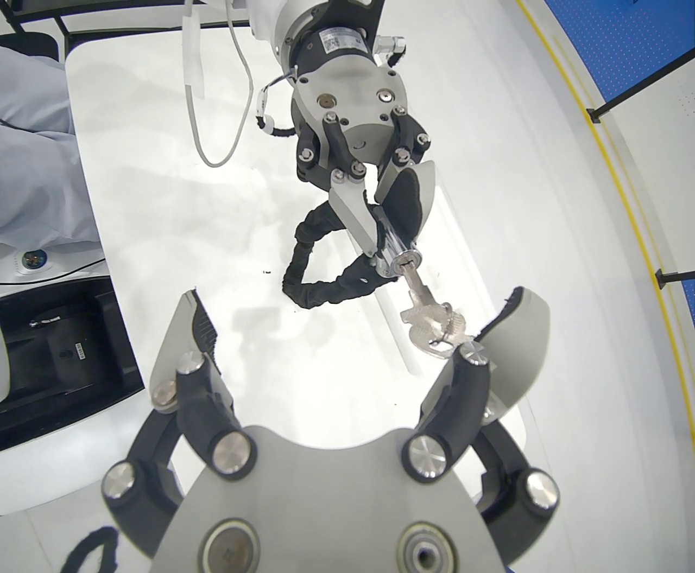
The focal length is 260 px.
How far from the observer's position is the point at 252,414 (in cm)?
38.3

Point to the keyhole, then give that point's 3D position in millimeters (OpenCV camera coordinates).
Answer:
(405, 263), at (39, -6, 150)

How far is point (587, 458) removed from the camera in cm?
133.5

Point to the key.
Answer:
(421,310)

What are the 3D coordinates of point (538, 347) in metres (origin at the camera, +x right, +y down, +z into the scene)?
(0.065, 0.024, 0.081)

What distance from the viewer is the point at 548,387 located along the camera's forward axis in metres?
1.320

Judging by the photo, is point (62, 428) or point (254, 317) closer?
point (254, 317)

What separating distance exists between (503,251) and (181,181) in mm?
1487

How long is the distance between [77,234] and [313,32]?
593 mm

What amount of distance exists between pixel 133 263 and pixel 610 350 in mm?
2450

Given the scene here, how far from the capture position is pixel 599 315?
1.558 meters

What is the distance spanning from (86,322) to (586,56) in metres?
3.248

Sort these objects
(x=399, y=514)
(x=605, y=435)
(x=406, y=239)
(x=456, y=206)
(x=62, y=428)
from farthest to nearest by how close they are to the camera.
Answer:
1. (x=605, y=435)
2. (x=456, y=206)
3. (x=62, y=428)
4. (x=406, y=239)
5. (x=399, y=514)

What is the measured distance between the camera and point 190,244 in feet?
1.302

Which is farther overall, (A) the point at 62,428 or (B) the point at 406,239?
(A) the point at 62,428

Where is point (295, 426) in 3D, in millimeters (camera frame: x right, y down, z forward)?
(-69, 238, 398)

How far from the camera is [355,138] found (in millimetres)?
172

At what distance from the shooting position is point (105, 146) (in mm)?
379

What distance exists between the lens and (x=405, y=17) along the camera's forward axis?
55.39 inches
